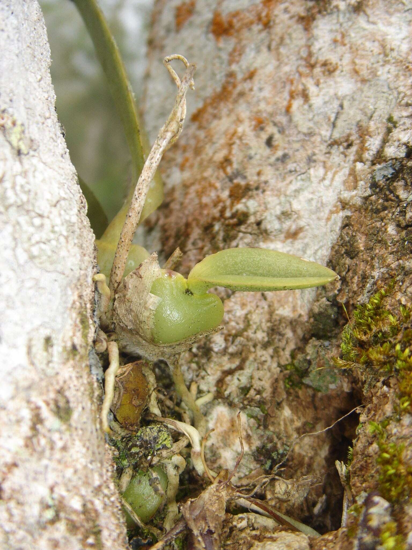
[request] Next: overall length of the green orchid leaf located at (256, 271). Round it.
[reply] 1 inch.
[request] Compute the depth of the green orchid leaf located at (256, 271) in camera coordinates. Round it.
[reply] 5 inches.
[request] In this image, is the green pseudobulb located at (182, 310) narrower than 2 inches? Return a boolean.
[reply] True
